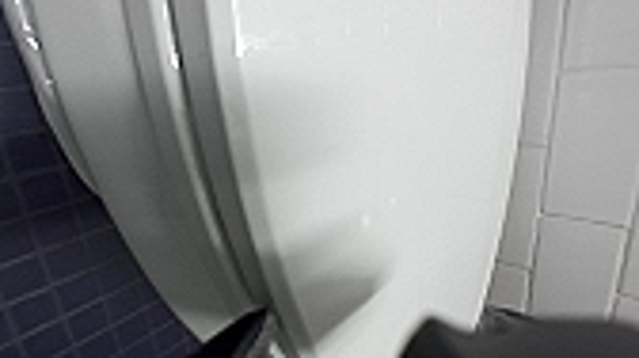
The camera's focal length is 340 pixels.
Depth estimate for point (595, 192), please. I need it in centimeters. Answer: 36.7 cm
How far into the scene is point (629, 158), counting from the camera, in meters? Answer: 0.342 m
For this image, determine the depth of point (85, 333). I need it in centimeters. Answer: 50.4 cm
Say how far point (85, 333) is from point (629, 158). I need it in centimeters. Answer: 72.1 cm
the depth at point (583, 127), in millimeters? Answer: 364 mm
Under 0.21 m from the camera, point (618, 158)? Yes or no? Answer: No
